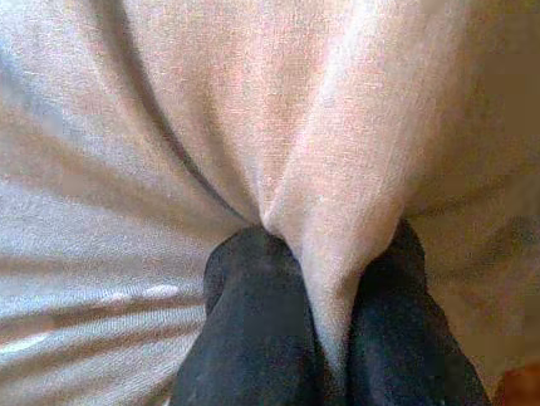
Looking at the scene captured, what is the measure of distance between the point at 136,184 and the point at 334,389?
5.0 cm

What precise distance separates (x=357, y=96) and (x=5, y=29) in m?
0.059

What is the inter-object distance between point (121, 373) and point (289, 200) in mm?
68

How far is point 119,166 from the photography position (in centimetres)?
8.8

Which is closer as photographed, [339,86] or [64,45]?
[339,86]

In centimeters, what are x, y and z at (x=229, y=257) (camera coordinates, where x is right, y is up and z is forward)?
(-0.6, -0.8, 7.4)

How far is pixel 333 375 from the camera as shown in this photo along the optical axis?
61 mm

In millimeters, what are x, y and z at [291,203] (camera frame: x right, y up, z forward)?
(3, 0, 67)

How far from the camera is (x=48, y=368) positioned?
0.112 meters

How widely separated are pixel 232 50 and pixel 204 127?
0.043 feet

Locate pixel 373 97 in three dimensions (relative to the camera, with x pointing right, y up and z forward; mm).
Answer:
(12, 12, 58)

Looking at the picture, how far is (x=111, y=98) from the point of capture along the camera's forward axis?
3.22 inches

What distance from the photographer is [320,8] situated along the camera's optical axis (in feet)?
0.210

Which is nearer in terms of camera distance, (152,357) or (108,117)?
(108,117)

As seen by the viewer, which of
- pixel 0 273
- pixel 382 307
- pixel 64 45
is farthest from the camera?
pixel 0 273

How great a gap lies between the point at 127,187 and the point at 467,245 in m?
0.070

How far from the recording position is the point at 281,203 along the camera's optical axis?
2.71 inches

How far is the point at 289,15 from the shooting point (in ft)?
0.221

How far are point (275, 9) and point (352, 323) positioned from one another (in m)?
0.043

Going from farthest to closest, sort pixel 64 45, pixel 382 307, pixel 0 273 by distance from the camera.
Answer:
pixel 0 273
pixel 64 45
pixel 382 307

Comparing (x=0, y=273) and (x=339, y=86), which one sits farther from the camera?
(x=0, y=273)

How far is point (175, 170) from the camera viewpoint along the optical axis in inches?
3.39

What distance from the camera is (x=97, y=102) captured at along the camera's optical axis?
0.272 feet
